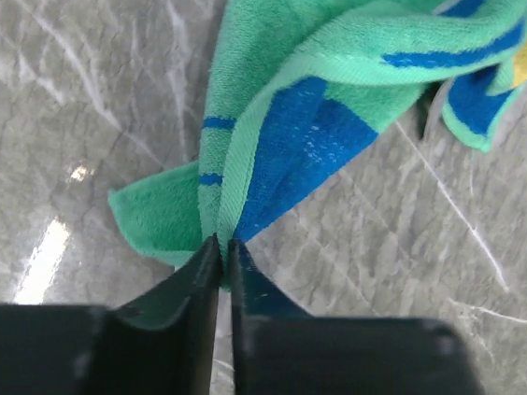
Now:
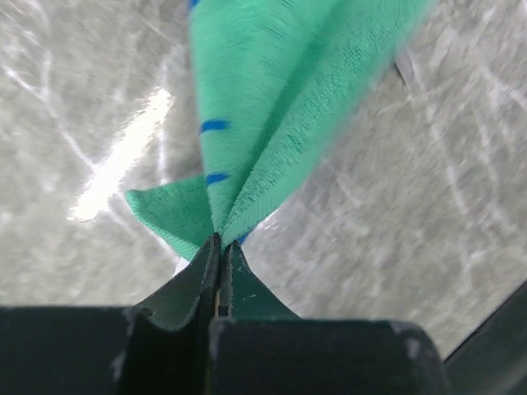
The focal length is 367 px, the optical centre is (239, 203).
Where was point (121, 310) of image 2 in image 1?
on the gripper
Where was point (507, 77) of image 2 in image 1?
[472, 297]
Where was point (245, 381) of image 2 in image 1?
on the gripper
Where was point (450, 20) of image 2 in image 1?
[410, 271]
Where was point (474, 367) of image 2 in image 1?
out of view
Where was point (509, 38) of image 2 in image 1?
[466, 266]
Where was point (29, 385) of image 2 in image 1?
on the gripper
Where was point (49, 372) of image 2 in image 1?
on the gripper
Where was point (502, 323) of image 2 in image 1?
out of view
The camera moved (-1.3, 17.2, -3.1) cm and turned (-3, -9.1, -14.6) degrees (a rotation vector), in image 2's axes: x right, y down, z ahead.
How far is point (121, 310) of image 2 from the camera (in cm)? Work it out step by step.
In image 1: it moves with the camera, so can't triangulate
Depth by eye ≈ 3.5 cm
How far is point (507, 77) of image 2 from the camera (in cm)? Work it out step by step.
In image 1: (472, 297)
Lens distortion: small
With the camera's turn undone = (472, 297) rotated by (3, 9.1, 14.6) degrees = (524, 356)
Parallax in y = 356 - 77 = 279 px
Pixels from centre = 356 - 203 = 153 px
Depth = (focal length * move down - pixels from centre * move ahead) / parallax = (367 * 17.2 - 153 * (-3.1)) / 279 = (6312.4 - (-474.3)) / 279 = 6786.7 / 279 = 24.3 cm
